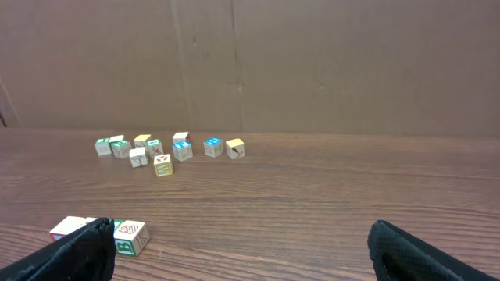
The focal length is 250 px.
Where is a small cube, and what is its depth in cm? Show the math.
Location: (130, 234)
Opposite edges: (129, 255), (133, 221)
Apparent span = √((133 - 129)² + (255 - 221)²) = 34 px
True span ≈ 4.1 cm
Distance from the camera = focal length · true span / apparent span = 250 · 4.1 / 34 = 30.1 cm
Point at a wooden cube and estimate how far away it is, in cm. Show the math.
Location: (212, 144)
Opposite edges: (213, 137), (213, 157)
Apparent span = 157 - 137 = 20 px
True span ≈ 4.2 cm
Distance from the camera = focal length · true span / apparent span = 250 · 4.2 / 20 = 52.5 cm
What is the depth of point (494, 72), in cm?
48.4
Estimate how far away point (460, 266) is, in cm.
6.1
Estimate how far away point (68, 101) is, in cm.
77.4
